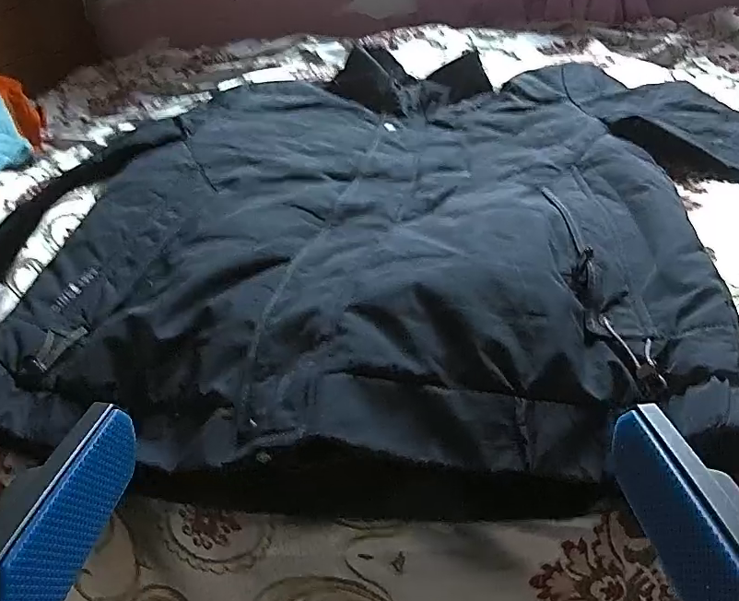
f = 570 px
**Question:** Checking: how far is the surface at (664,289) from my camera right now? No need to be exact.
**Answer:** 10in.

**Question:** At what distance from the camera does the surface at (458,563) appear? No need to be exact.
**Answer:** 9in.

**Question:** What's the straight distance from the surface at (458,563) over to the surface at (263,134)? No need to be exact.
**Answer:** 16in.

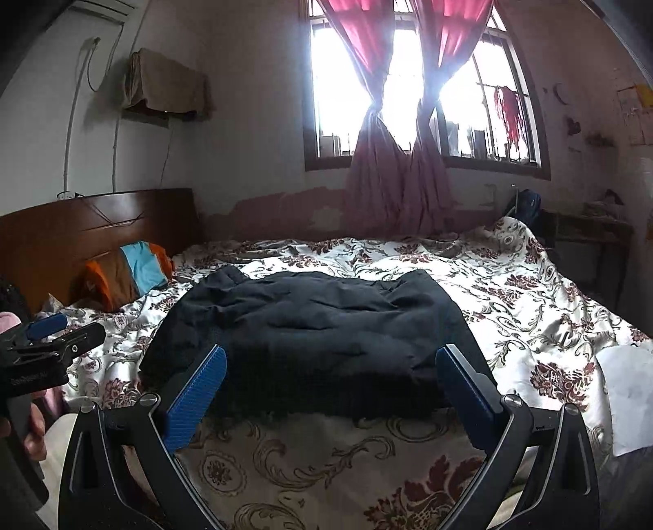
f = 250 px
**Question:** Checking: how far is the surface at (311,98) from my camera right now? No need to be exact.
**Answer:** 53in.

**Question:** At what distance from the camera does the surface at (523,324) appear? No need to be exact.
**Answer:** 19in.

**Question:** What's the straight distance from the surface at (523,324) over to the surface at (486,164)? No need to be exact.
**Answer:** 51in.

